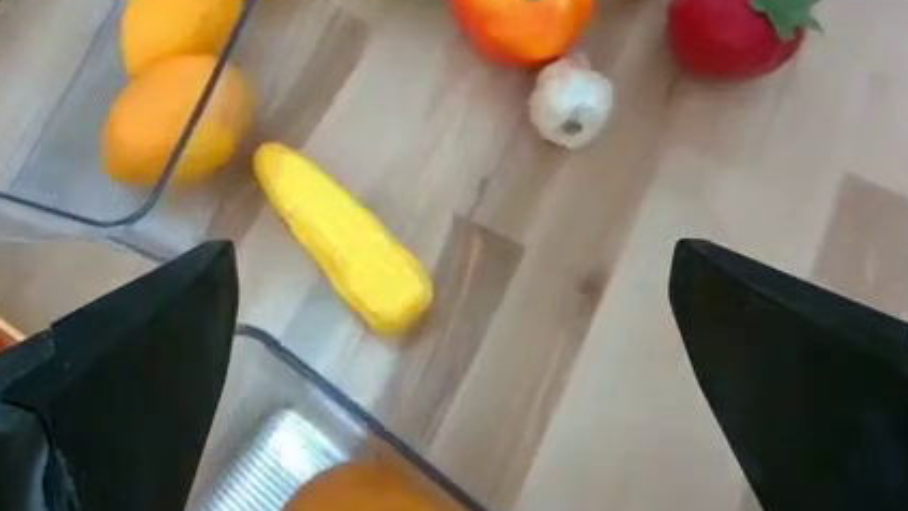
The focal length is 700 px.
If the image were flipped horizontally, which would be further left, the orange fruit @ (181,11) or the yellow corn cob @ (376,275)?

the yellow corn cob

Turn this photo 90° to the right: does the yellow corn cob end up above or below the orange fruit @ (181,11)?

below

